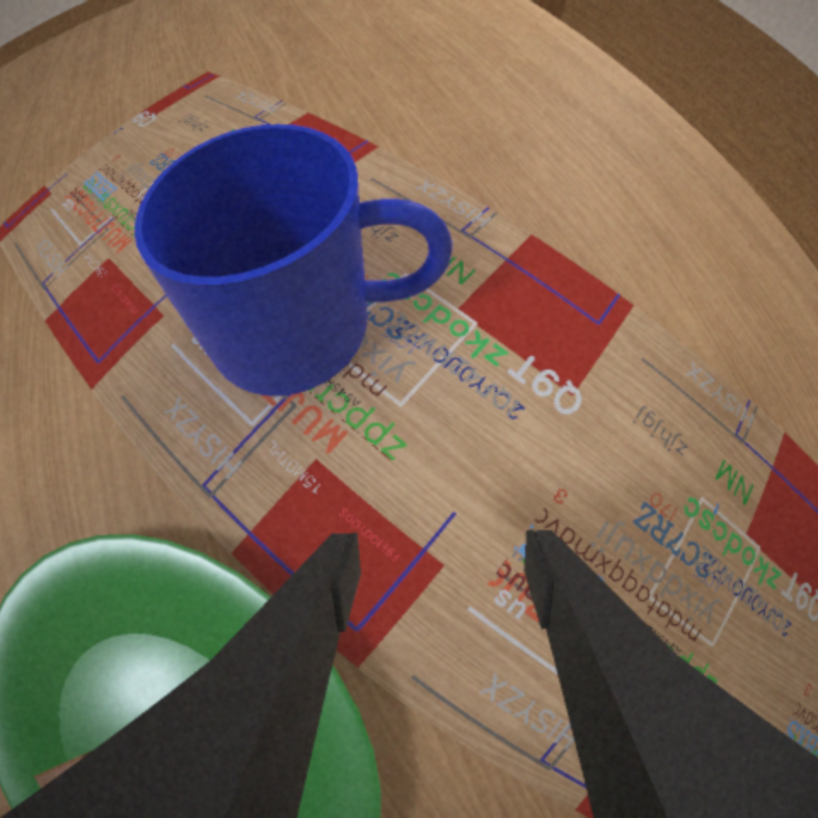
Query: how far left right up down to get on point [522, 328]
Report lengths in inches.
Result: right by 1.6in, then up by 1.9in
Query: How far does the mug lie from the point of view of this shot, in inches?
Result: 8.3in
Query: Is the plate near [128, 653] left or right of the robot hand?
Result: left
Query: What's the vertical misalignment between the gripper heading and the mug, seen in the wrist cam, in inches?
Result: up by 4.0in
Query: gripper has to go left to reach the mug?
Result: yes
